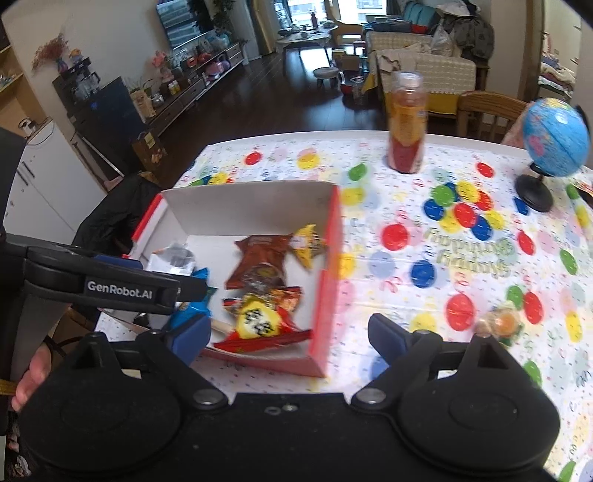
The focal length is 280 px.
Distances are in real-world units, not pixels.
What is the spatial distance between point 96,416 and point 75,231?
214.8 cm

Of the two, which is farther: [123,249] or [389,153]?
[123,249]

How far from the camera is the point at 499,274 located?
317 mm

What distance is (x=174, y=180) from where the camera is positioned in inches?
77.38

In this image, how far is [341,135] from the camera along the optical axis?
1.884ft

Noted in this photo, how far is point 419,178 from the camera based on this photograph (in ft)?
1.489

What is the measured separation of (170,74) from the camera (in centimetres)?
243.7

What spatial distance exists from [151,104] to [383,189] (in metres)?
2.554

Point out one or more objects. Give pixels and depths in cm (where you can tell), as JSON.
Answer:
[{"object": "box", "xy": [326, 297]}, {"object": "bottle", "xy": [408, 125], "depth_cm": 39.1}, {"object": "globe", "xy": [556, 136]}, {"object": "balloon-print tablecloth", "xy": [426, 229], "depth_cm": 38.9}]

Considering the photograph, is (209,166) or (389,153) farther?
(209,166)

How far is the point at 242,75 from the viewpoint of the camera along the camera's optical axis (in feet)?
10.911

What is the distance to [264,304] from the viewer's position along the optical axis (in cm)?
30.2

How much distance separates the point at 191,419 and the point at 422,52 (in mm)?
2267

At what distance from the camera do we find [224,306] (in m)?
0.353

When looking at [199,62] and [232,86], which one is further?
[232,86]

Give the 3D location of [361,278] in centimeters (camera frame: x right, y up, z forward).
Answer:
(9.5, -3.5, 36.5)

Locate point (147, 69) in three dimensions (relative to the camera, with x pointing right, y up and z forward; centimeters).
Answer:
(-156.3, 198.6, 220.6)

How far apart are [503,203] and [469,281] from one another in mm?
196
